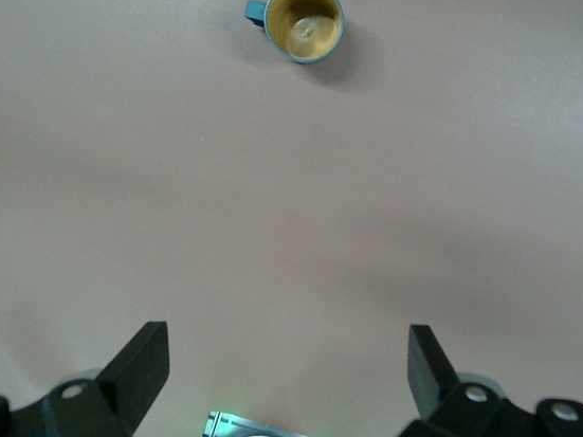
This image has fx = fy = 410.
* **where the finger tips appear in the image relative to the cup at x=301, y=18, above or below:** below
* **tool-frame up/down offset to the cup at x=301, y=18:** up 0.226 meters
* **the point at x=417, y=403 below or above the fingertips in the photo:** below
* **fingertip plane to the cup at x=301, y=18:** 0.375 meters
